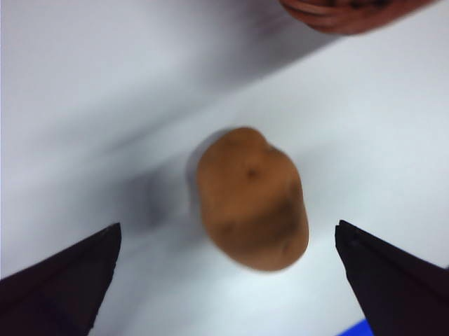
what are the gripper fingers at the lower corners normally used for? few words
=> grasping and holding objects
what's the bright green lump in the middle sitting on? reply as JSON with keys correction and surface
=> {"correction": "the lump is orange-brown, not bright green", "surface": "plain whitish surface"}
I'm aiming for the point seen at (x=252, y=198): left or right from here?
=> right
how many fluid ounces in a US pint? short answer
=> 16 fluid ounces
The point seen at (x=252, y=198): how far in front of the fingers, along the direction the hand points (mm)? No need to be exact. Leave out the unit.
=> 55
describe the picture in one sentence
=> A blurry close-up of an orange-brown lumpy object on a whitish surface, with black gripper tips in the lower corners, part of a reddish-brown object at the top right and a bit of blue at the bottom right.
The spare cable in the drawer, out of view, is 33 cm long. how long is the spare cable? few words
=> 33 cm
